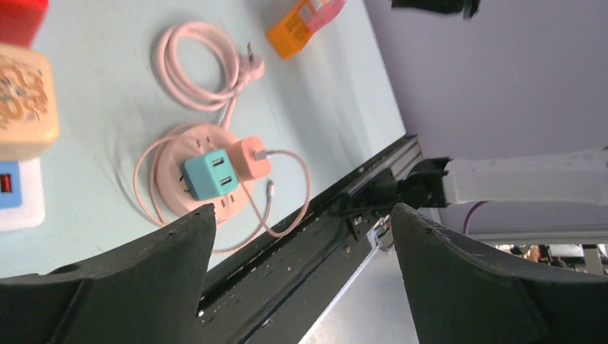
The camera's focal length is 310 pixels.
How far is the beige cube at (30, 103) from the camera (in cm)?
18.6
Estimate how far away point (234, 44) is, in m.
0.409
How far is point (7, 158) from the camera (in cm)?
18.8
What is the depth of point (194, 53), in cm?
36.1
